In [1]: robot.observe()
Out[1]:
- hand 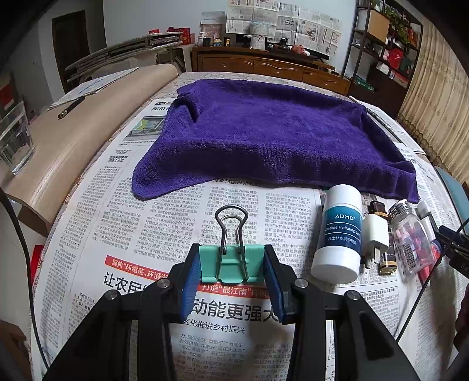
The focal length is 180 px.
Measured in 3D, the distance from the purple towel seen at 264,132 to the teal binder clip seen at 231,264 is 17.3 centimetres.
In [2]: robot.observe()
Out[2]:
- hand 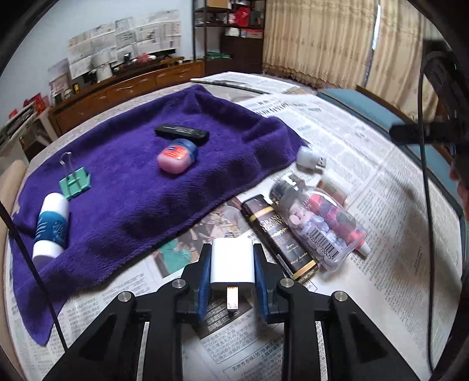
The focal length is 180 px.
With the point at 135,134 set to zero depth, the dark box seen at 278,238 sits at -10.4 centimetres.
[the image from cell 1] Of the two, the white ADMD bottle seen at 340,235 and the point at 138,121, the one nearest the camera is the white ADMD bottle seen at 340,235.
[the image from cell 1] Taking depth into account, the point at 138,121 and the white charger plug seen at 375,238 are 33.8 centimetres apart.
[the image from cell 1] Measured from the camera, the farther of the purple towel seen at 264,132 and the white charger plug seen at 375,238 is the purple towel.
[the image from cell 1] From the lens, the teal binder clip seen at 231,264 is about 10.9 centimetres away.
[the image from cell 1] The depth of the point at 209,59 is 147.0 centimetres.
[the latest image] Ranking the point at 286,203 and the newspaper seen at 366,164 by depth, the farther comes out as the newspaper seen at 366,164.
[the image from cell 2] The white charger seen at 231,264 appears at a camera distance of 9.8 centimetres.
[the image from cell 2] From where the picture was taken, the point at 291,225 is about 13.1 centimetres away.
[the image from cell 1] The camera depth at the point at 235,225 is 14.1 centimetres.
